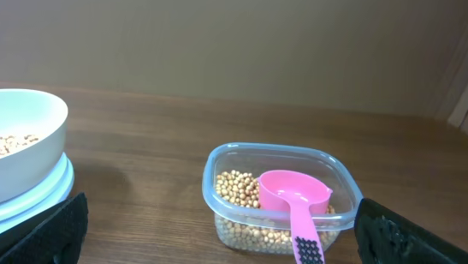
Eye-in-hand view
How far in front of the tool tip does the pink plastic scoop sit along the approach axis, ignoring sideways offset? Answer in a sentence.

The approach-axis offset between the TCP and the pink plastic scoop is 7.1 inches.

What's the spacing between the jaw tips and the container near (252, 158)? Answer in a sentence.

The straight-line distance between the gripper tips and the container near (252, 158) is 10.0 inches.

How far should you strafe to line up with the pink plastic scoop? Answer in a sentence.

The lateral shift required before the jaws line up with the pink plastic scoop is 3.3 inches right.

